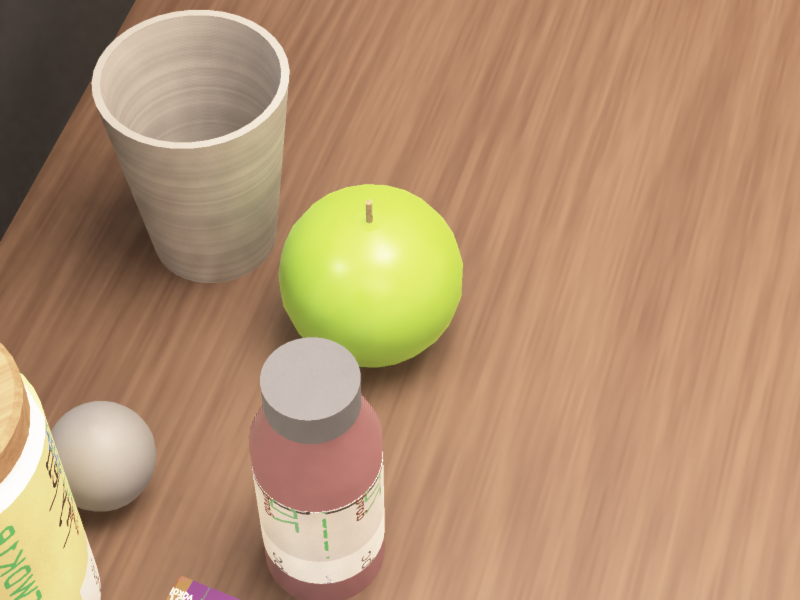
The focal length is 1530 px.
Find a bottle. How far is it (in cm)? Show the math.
Location: (318, 472)
Edges: (252, 471), (382, 466)
Apparent span = sqrt((382 - 252)^2 + (471 - 466)^2) = 130 px
True span ≈ 4.1 cm
Depth = focal length * true span / apparent span = 1530 * 4.1 / 130 = 48.3 cm
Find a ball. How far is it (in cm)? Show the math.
Location: (105, 454)
Edges: (90, 402), (125, 504)
Apparent span = sqrt((125 - 90)^2 + (504 - 402)^2) = 108 px
True span ≈ 3.8 cm
Depth = focal length * true span / apparent span = 1530 * 3.8 / 108 = 53.8 cm
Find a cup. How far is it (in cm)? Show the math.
Location: (196, 99)
Edges: (175, 273), (196, 10)
Apparent span = sqrt((196 - 175)^2 + (273 - 10)^2) = 264 px
True span ≈ 10.5 cm
Depth = focal length * true span / apparent span = 1530 * 10.5 / 264 = 60.9 cm
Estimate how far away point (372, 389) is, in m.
0.581
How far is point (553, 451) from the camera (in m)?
0.564
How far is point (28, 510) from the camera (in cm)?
43.8
